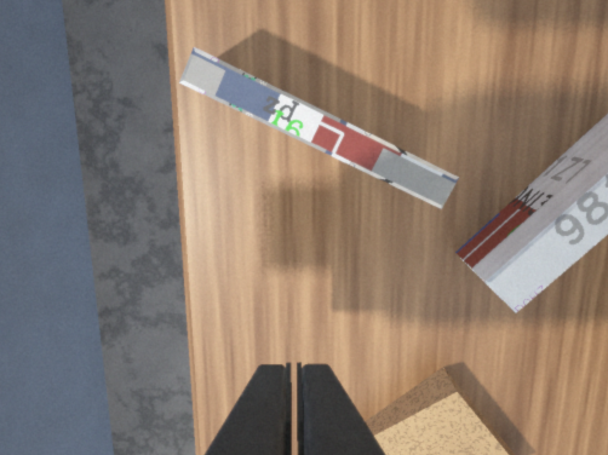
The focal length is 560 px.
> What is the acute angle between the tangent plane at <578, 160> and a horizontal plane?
90 degrees
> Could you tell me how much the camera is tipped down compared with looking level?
77 degrees
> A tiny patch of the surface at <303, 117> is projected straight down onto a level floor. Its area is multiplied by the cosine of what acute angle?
0 degrees
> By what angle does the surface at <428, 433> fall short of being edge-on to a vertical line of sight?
79 degrees
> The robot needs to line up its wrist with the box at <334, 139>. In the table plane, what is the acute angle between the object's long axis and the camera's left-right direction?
26 degrees
